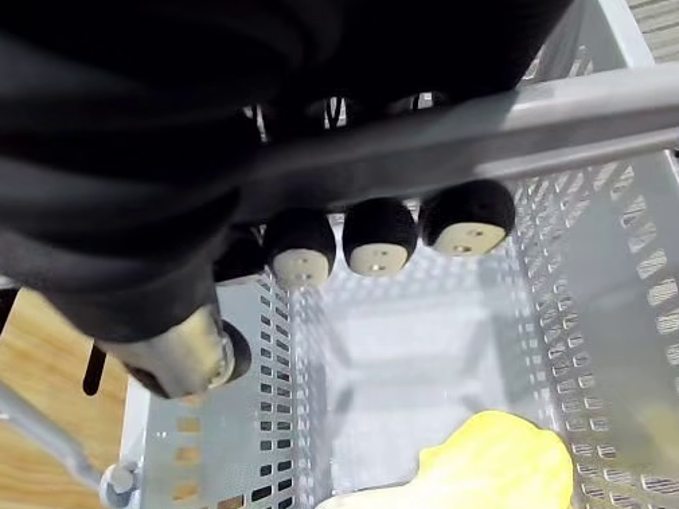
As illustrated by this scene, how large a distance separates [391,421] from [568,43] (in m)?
0.280

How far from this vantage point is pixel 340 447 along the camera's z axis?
1.092ft

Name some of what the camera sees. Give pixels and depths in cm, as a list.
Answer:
- handle [525, 116]: 7.5 cm

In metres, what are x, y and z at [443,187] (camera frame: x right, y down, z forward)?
(0.021, -0.013, 0.085)

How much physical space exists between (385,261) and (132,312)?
53mm

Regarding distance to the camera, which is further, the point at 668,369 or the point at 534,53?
the point at 668,369

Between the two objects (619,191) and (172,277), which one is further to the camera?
(619,191)

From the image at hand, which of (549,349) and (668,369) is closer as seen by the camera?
(668,369)

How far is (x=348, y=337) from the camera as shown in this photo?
1.207 ft

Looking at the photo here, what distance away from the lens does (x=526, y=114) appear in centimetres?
7.5

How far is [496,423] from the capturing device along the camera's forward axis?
0.288 metres

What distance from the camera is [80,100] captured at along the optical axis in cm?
4.1

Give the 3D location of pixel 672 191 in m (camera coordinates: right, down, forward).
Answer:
(0.128, -0.024, 0.172)

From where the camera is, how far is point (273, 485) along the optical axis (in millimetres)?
282

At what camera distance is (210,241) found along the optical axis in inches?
2.44

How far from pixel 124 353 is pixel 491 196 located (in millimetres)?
78

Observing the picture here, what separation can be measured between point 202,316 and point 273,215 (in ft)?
0.089

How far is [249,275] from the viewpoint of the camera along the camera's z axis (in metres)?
0.099
